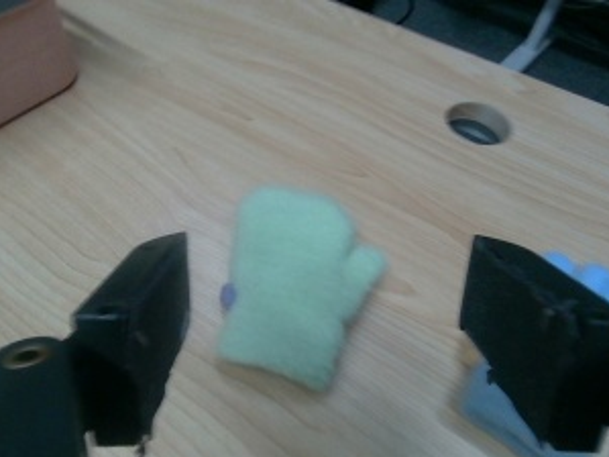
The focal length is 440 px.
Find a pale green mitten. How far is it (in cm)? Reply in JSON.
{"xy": [290, 278], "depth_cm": 23.4}
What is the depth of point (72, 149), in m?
0.311
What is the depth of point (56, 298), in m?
0.245
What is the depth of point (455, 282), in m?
0.257
